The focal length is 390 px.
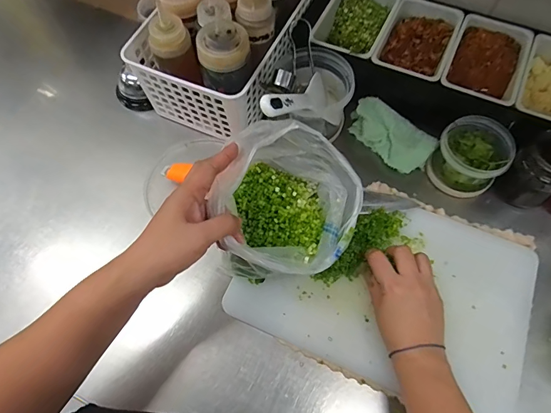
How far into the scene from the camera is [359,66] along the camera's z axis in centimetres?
51.0

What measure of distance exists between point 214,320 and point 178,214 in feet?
0.575

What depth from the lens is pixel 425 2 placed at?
552 millimetres

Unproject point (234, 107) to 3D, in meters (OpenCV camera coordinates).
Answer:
(-0.050, -0.121, 0.475)

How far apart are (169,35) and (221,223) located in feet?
0.807

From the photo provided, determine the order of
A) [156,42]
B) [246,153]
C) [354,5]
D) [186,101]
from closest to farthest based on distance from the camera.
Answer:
[246,153]
[156,42]
[186,101]
[354,5]

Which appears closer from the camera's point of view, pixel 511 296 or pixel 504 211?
pixel 511 296

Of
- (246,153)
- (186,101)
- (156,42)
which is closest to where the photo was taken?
(246,153)

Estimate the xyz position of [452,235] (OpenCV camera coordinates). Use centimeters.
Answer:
(21.6, 3.6, 47.2)

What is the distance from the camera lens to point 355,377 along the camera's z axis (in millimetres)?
411

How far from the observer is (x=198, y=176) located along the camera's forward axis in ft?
1.105

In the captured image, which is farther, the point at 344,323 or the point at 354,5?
the point at 354,5

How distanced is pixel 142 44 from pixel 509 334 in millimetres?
556

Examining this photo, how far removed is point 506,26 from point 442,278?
0.359m

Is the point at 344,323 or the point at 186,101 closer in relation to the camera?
the point at 344,323

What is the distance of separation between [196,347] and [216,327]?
3.0cm

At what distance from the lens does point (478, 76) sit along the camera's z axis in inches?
20.10

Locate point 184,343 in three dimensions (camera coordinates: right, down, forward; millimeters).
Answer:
(-103, 155, 437)

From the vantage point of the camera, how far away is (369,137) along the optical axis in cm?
53.6

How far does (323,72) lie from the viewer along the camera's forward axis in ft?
1.783

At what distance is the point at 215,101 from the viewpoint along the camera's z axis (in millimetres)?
460

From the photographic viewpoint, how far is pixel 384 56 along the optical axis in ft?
1.742

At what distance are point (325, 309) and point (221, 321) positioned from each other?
0.120 m
